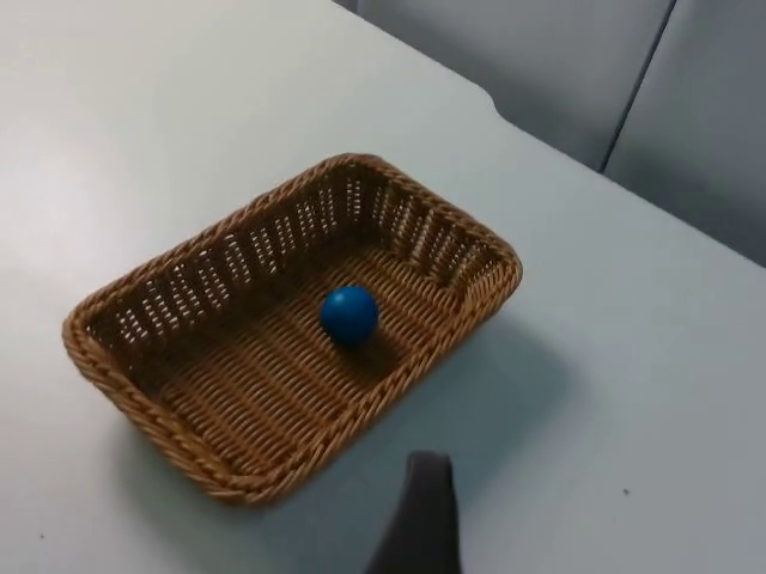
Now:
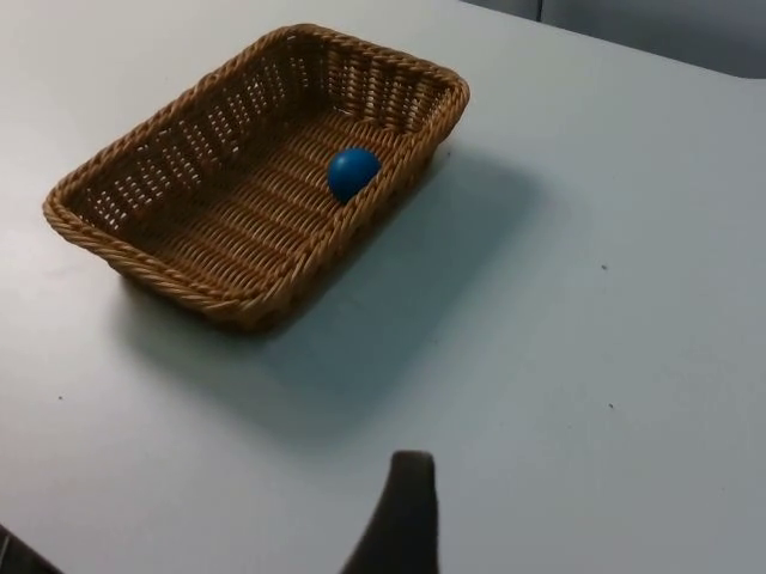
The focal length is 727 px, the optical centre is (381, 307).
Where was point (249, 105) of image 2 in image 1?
[296, 228]
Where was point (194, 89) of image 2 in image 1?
[244, 211]
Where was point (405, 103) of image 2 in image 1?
[454, 258]
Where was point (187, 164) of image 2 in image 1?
[221, 285]
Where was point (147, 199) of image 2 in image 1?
[173, 317]
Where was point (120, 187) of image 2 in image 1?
[147, 306]
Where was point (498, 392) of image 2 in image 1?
out of view
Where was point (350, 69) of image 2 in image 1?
[405, 210]
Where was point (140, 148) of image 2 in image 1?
[176, 269]
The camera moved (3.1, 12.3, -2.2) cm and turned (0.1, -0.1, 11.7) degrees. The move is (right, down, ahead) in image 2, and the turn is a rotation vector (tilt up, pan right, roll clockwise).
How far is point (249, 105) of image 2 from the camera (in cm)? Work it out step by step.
Match in image 1: (296, 228)
Lens distortion: small
Without the rotation = (296, 228) rotated by (-0.1, 0.1, -11.7) degrees = (283, 248)
Parallax in y = 248 − 105 = 143 px
Pixels from centre = 248 − 307 = -59 px
Depth = (focal length × move down − pixels from centre × move ahead) / parallax = (727 × 12.3 − (-59) × (-2.2)) / 143 = (8942.1 − 129.8) / 143 = 8812.3 / 143 = 61.6 cm
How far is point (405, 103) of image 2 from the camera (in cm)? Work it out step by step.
Match in image 1: (454, 258)
Lens distortion: small
Without the rotation = (454, 258) rotated by (-0.1, 0.1, -11.7) degrees = (444, 245)
Parallax in y = 245 − 103 = 142 px
Pixels from centre = 245 − 307 = -62 px
Depth = (focal length × move down − pixels from centre × move ahead) / parallax = (727 × 12.3 − (-62) × (-2.2)) / 142 = (8942.1 − 136.4) / 142 = 8805.7 / 142 = 62.0 cm
